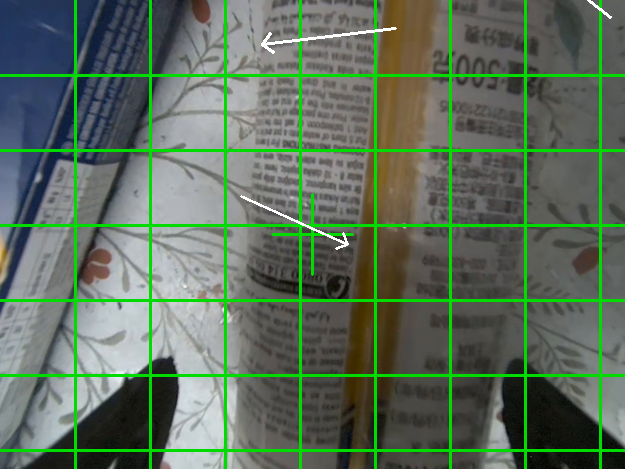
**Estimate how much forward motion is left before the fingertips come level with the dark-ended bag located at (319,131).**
25 millimeters.

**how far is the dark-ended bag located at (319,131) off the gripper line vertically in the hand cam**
Up: 60 millimeters.

